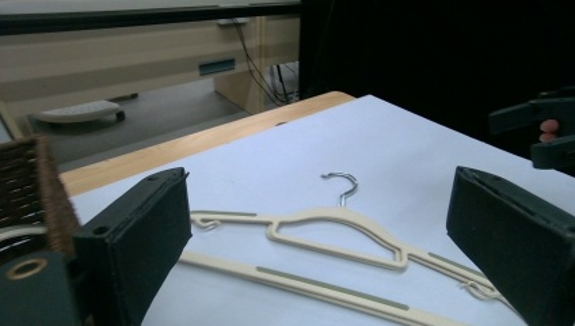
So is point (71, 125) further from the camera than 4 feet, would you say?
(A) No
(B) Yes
B
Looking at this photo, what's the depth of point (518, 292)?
0.2 feet
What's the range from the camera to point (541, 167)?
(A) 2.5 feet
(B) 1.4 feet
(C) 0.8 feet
C
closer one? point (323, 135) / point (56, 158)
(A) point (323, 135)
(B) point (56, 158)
A
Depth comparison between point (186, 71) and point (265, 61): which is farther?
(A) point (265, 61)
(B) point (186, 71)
A
